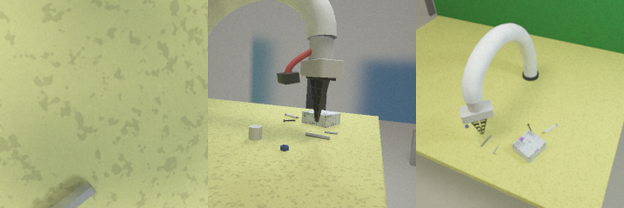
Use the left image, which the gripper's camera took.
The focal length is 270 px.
Q1. Along the viewing direction, how far away is point (117, 26)? Report lengths in centimeters.
A1. Point (117, 26) sits about 13.8cm away.

Q2. distance from camera to point (168, 207)? Report lengths in centimeters.
A2. Looks like 16.7cm.

Q3. Estimate the real-world distance between point (41, 131) and point (182, 147). Report lengths in centimeters.
A3. Around 8.6cm, point to point.

Q4. Work out how far point (100, 189) is from the camera's viewpoint. Report lengths in centimeters.
A4. 14.9cm from the camera.

Q5. Could you figure out which of point (182, 147) and point (105, 18) is farther away?
A5. Point (182, 147), it's more distant.

Q6. Estimate how far from the lens point (50, 128) is. Report lengths in centimeters.
A6. 13.5cm, roughly.

